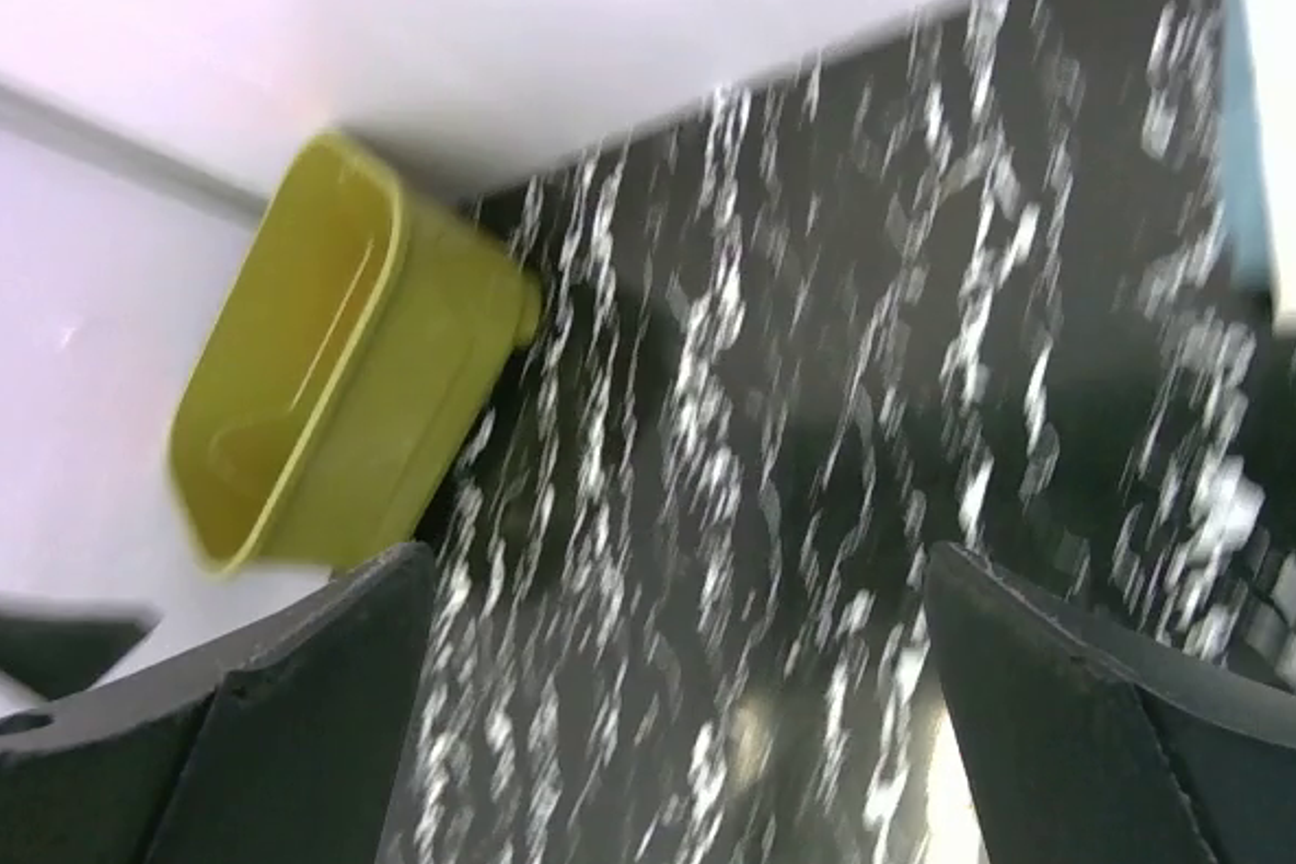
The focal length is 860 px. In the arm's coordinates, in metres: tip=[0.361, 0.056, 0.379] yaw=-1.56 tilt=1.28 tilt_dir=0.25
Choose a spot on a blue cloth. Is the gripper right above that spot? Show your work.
Blue cloth: pixel (1240, 165)
Spot straight below the gripper: (1154, 668)
Error right in the image: about 0.085 m
Error up in the image: about 0.222 m
Image right, in the arm's axes = (cos(yaw), sin(yaw)) = (cos(-1.56), sin(-1.56)) = (0.011, -1.000)
Image up, in the arm's axes = (-sin(yaw), cos(yaw)) = (1.000, 0.011)
Move = error right * image right + error up * image up = 0.085 * (0.011, -1.000) + 0.222 * (1.000, 0.011) = (0.223, -0.083) m
New position = tip + move = (0.361, 0.056) + (0.223, -0.083) = (0.584, -0.027) m
Length of the move = sqrt(0.223^2 + (-0.083)^2) = 0.238 m
Lined up (within 0.02 m)? 0.238 >= 0.02, so no
